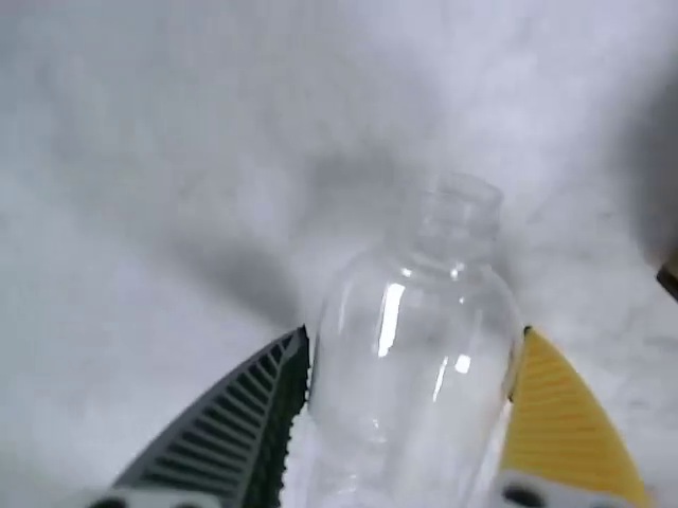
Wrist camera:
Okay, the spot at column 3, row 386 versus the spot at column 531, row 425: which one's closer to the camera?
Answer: The spot at column 531, row 425.
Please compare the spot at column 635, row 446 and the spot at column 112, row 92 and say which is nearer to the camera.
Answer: The spot at column 112, row 92.
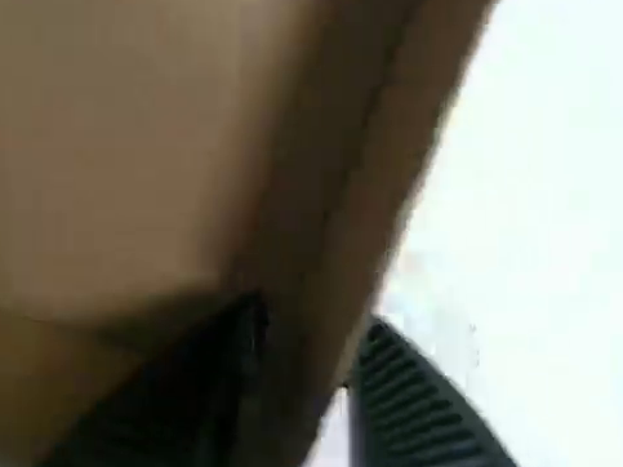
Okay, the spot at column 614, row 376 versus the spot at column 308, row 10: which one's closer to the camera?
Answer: The spot at column 308, row 10.
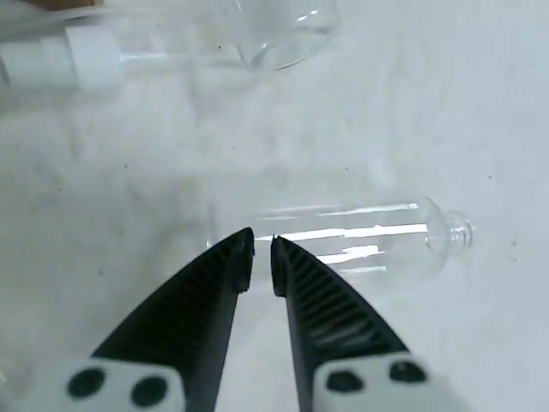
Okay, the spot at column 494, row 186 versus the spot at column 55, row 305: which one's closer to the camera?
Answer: The spot at column 55, row 305.
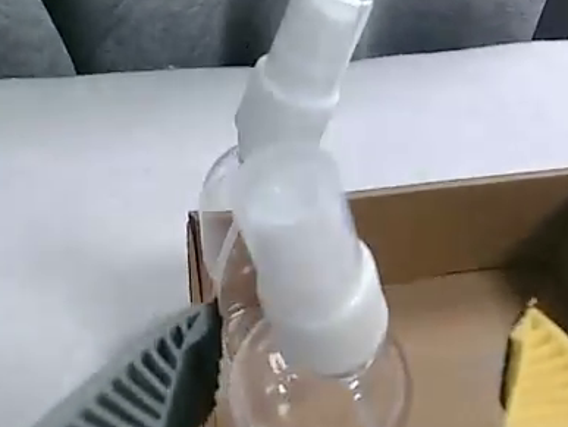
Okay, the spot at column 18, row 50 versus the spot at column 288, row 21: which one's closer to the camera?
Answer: The spot at column 288, row 21.
